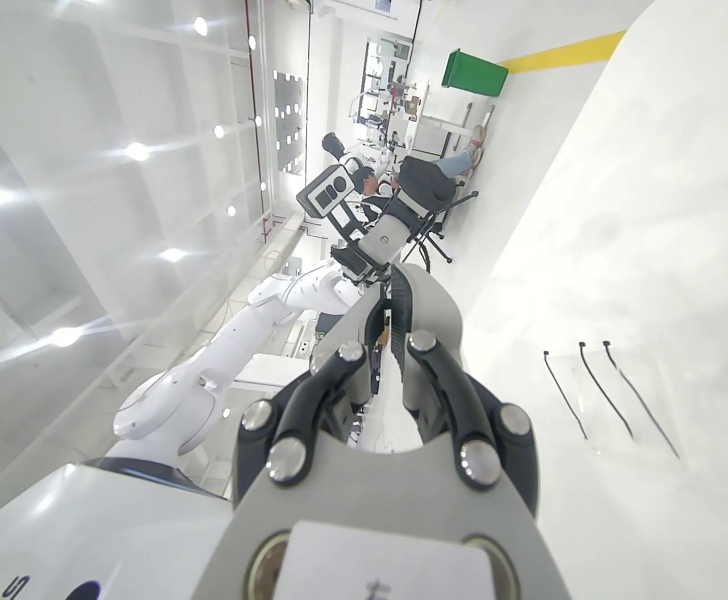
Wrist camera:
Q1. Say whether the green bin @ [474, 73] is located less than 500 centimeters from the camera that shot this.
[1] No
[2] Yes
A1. 2

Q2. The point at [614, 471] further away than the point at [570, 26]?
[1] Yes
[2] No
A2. 2

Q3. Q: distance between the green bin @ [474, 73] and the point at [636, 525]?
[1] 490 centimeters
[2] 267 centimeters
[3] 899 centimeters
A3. 2

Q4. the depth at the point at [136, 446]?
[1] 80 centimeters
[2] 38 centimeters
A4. 2

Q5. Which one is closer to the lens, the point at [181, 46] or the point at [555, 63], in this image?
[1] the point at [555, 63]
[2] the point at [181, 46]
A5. 1

